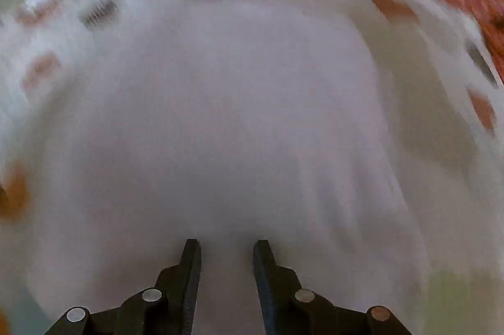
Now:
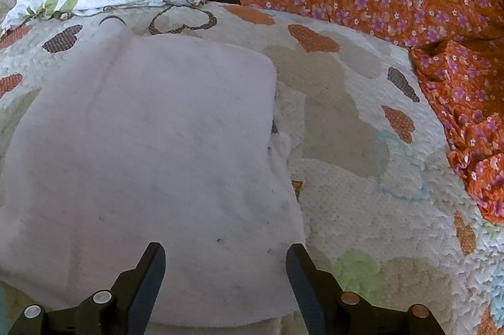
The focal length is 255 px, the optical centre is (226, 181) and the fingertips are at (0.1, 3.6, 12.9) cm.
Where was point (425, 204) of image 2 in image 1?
[503, 209]
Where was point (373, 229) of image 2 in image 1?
[458, 235]
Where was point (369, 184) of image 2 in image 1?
[457, 182]
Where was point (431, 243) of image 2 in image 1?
out of view
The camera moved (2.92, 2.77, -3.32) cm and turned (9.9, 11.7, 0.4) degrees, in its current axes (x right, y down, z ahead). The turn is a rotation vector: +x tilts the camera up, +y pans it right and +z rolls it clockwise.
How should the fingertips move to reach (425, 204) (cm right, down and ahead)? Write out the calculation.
Same point in image 1: (503, 209)
Lens distortion: significant, but it mostly cancels in the depth
Corrected for the turn = (503, 209) rotated by (-9.9, -11.7, -0.4) degrees = (415, 245)
Parallax in y = 245 − 204 = 41 px
Pixels from centre = 245 − 181 = 64 px
Depth = (focal length × move down − pixels from centre × move ahead) / parallax = (255 × 2.77 − 64 × (-3.32)) / 41 = (706.35 − (-212.48)) / 41 = 918.83 / 41 = 22.4 cm
Right of the camera ≈ 22.8 cm
Down from the camera ≈ 2.7 cm
From the fingertips = (right, down, depth) − fingertips = (22.8, 2.7, 22.4) − (0.1, 3.6, 12.9) = (22.7, -0.9, 9.5) cm
Between the fingers? no
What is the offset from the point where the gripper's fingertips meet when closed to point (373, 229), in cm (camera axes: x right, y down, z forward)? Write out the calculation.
Same point in image 1: (458, 235)
Lens distortion: too large to triangulate
Depth by eye ≈ 19.3 cm
Right of the camera ≈ 12.9 cm
Down from the camera ≈ 4.2 cm
From the fingertips = (right, down, depth) − fingertips = (12.9, 4.2, 19.3) − (0.1, 3.6, 12.9) = (12.8, 0.6, 6.4) cm
Between the fingers? no
